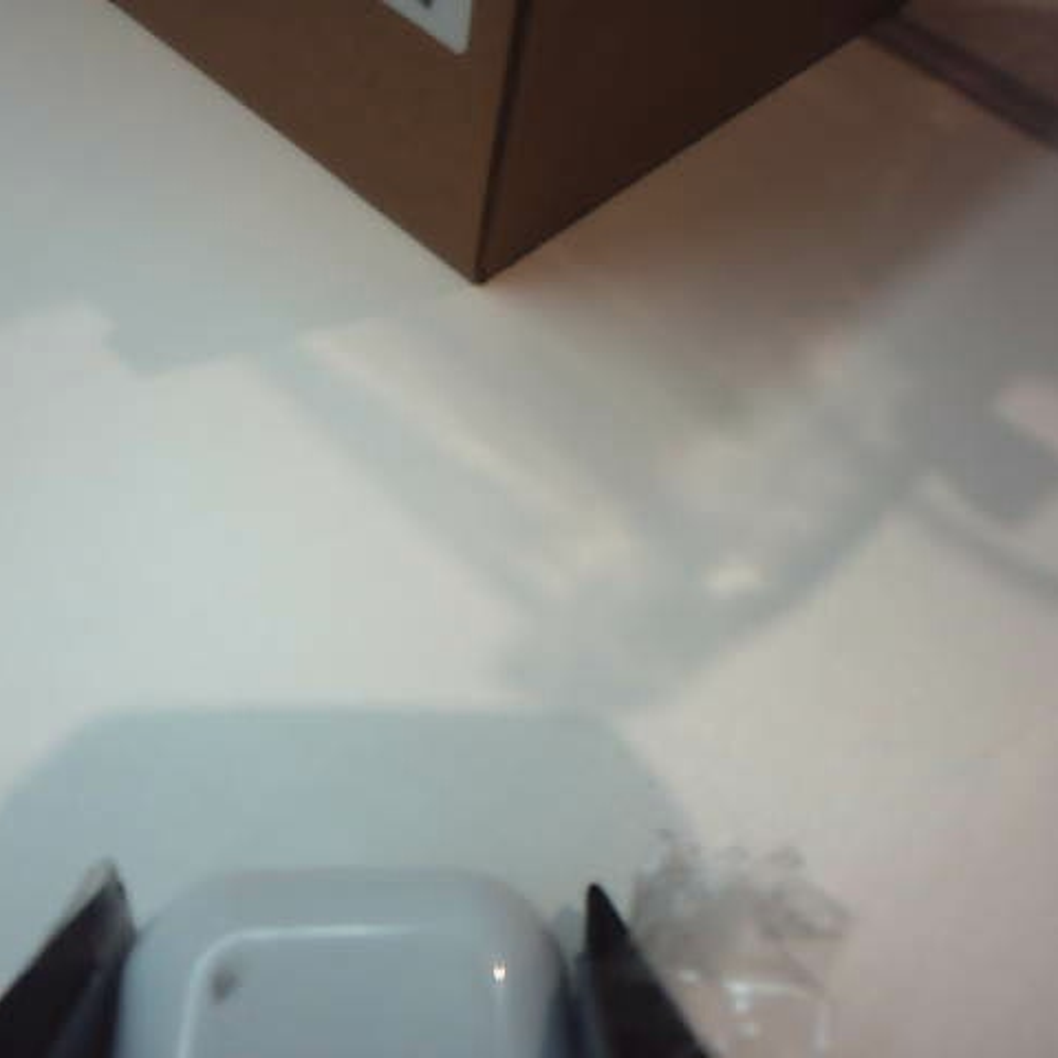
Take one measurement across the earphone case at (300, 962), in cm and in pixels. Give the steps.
Real size ≈ 3.7 cm
Edge pixels: (126, 962), (565, 962)
Size in pixels = 565 - 126 = 439 px
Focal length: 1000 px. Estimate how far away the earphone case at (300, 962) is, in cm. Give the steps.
Depth = focal length * real size / size in pixels = 1000 * 3.7 / 439 = 8.4 cm
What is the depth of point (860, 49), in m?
0.214
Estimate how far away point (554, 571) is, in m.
0.138
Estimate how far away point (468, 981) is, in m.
0.087
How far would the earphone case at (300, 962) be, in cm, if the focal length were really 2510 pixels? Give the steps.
Depth = focal length * real size / size in pixels = 2510 * 3.7 / 439 = 21.2 cm
